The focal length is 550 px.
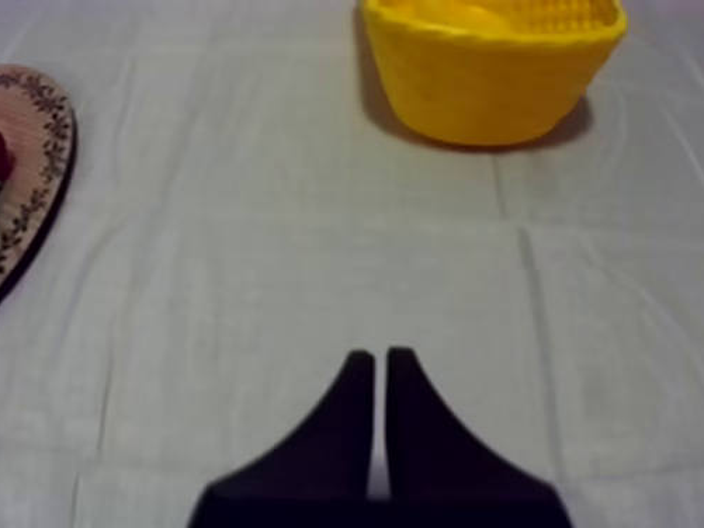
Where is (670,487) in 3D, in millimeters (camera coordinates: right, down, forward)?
(168, 121, 238)

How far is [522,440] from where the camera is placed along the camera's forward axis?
0.840ft

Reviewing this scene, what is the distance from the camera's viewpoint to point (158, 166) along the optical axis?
35.2cm

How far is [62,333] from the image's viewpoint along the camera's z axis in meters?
0.282

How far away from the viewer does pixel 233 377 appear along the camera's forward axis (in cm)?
27.3

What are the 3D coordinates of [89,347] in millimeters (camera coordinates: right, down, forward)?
(-148, 46, 278)

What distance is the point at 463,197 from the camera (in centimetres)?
34.2

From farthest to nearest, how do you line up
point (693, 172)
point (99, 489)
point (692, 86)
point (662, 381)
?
1. point (692, 86)
2. point (693, 172)
3. point (662, 381)
4. point (99, 489)

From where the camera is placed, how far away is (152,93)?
39.4cm

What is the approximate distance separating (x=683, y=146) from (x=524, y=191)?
169 mm

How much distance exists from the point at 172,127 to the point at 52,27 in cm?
24.0

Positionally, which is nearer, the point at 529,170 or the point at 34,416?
the point at 34,416

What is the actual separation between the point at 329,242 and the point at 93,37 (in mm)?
330

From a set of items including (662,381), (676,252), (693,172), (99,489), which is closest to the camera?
(99,489)

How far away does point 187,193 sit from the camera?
33.9 centimetres

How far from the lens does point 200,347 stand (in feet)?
0.923

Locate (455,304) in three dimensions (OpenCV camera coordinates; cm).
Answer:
(5.8, 2.2, 30.0)

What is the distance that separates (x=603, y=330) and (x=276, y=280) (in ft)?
0.625

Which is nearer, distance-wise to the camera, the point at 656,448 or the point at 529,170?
the point at 656,448

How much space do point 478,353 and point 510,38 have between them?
0.571ft

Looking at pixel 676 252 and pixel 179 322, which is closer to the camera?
pixel 179 322

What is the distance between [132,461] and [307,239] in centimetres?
16.0

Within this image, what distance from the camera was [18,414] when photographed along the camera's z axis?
254 mm
